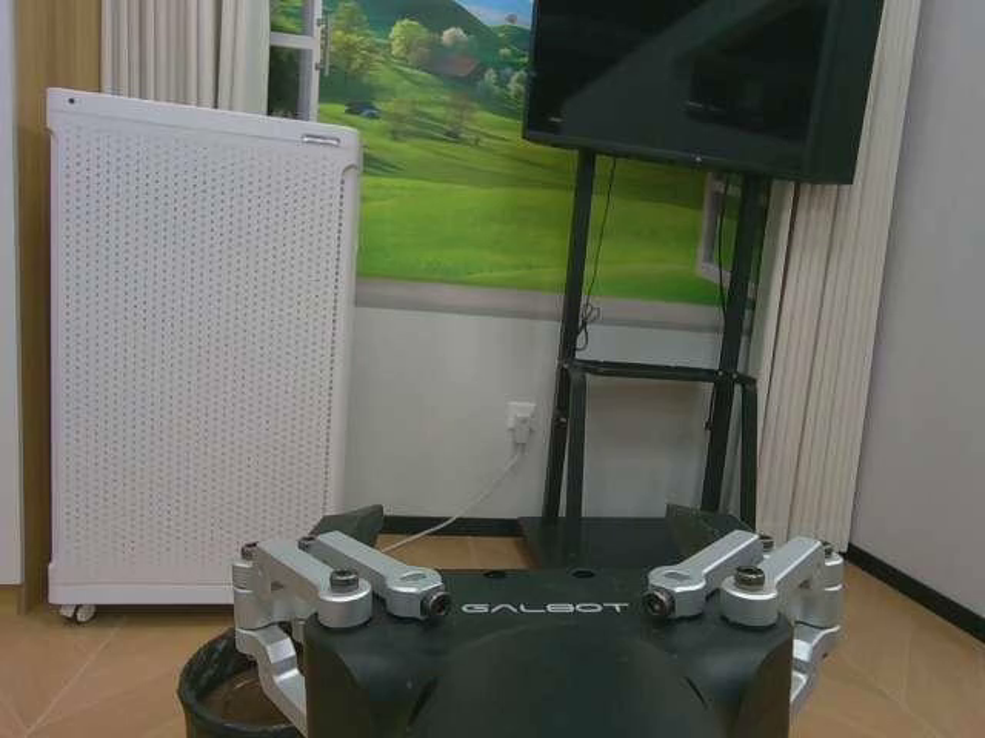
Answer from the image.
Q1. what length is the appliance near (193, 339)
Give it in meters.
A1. 0.985 meters

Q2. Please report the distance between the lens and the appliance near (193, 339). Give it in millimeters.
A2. 1186 millimeters

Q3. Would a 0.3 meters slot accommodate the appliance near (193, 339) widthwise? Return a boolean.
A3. false

